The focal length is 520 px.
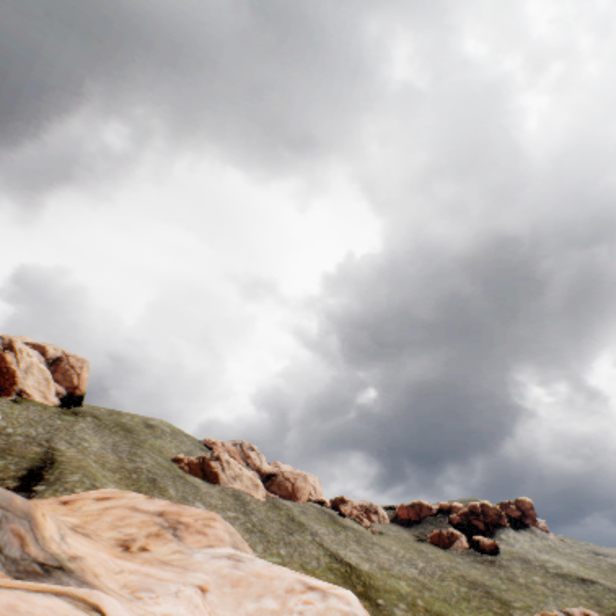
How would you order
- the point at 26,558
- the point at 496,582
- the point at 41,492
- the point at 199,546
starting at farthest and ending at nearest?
1. the point at 496,582
2. the point at 41,492
3. the point at 199,546
4. the point at 26,558

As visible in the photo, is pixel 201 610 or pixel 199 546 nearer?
pixel 201 610

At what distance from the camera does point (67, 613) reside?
302 inches

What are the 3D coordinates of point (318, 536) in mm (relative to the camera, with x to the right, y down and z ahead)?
(1891, 35496, 75727)

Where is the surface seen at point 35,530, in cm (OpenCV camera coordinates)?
(-792, 672, 1550)

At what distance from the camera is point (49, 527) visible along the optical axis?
16597 mm

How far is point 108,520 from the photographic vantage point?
902 inches

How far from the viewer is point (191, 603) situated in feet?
53.1

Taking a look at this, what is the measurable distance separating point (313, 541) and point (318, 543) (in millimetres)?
775

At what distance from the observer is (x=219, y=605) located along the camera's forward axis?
685 inches

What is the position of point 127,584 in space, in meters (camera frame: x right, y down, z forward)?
(-5.71, 9.05, 16.45)

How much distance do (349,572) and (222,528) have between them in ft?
154

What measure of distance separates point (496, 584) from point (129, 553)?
6892 cm

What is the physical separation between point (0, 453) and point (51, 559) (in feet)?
218

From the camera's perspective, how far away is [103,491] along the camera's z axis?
2851 centimetres

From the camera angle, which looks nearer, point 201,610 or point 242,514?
point 201,610

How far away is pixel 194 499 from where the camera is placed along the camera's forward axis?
77.2 meters

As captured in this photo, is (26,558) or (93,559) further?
(93,559)

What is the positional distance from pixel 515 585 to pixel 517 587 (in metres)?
0.75

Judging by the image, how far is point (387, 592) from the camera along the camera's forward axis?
59.1m

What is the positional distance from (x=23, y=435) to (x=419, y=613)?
61.5 m

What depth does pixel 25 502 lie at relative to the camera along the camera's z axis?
1604 cm

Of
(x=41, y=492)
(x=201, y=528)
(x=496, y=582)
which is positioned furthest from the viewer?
(x=496, y=582)
